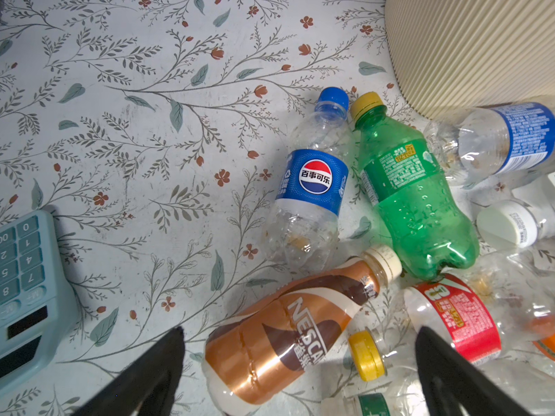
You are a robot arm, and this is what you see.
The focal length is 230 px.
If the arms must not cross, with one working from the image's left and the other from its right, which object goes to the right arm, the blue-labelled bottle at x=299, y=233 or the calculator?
the blue-labelled bottle
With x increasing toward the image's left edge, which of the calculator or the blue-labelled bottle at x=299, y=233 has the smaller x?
the blue-labelled bottle
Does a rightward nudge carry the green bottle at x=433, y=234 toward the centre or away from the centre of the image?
away from the centre
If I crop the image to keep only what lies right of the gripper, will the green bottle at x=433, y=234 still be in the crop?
yes
